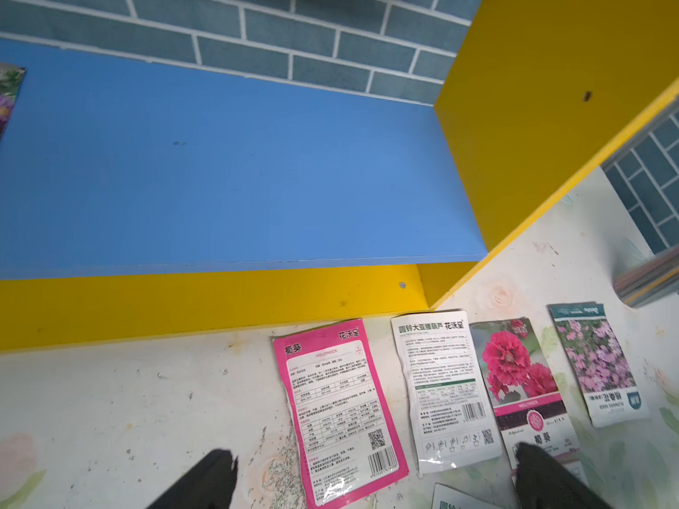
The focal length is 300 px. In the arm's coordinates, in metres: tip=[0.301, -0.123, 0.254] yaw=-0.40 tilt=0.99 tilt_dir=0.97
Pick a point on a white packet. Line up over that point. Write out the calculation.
White packet: pixel (452, 419)
Going straight down, the gripper lands at: (302, 452)
Offset right in the picture ≈ 0.173 m
Offset up in the picture ≈ 0.032 m
Picture right, in the arm's axes = (cos(yaw), sin(yaw)) = (cos(-0.40), sin(-0.40)) = (0.921, -0.389)
Picture up, in the arm's axes = (-sin(yaw), cos(yaw)) = (0.389, 0.921)
Move = offset right × picture right + offset up × picture up = 0.173 × (0.921, -0.389) + 0.032 × (0.389, 0.921) = (0.172, -0.038) m
New position = tip + move = (0.301, -0.123) + (0.172, -0.038) = (0.473, -0.161) m
Distance to move = √(0.172² + (-0.038)²) = 0.176 m
Lined up before moving (within 0.02 m)? 0.176 ≥ 0.02, so no
